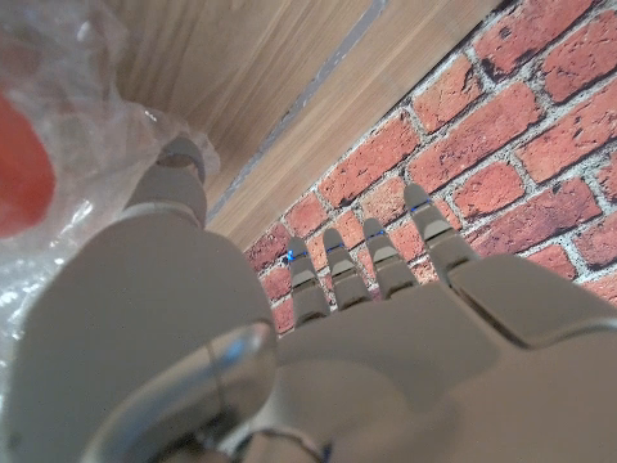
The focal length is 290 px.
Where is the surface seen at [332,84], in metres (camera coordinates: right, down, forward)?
(0.019, -0.107, 0.228)

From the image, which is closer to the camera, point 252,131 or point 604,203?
point 252,131

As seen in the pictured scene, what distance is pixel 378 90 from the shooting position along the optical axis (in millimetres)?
316

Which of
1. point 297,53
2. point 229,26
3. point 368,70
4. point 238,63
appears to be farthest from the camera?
point 368,70

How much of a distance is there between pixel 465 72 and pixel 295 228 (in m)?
0.364

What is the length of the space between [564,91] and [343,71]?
12.43 inches

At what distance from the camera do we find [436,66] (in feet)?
1.287

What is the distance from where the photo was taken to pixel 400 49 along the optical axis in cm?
25.8

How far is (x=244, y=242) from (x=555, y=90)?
1.704ft

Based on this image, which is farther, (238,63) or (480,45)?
(480,45)

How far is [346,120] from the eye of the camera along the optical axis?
1.091 ft

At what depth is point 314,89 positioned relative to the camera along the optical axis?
214 millimetres

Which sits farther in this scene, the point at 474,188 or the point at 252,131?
the point at 474,188

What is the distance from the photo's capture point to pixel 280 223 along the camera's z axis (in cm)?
58.7

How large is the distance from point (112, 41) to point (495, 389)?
5.29 inches

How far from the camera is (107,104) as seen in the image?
113mm

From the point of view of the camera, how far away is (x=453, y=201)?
0.431 metres

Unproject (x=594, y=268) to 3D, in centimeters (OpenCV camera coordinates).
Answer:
(39.9, 4.7, 37.4)

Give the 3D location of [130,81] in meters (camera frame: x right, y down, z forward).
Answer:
(-0.066, -0.051, 0.113)

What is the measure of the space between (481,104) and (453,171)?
0.087 m

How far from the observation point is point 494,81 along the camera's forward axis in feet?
1.208

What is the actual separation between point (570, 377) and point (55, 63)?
145 millimetres

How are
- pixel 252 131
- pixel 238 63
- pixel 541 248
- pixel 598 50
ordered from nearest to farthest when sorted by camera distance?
pixel 238 63, pixel 252 131, pixel 598 50, pixel 541 248
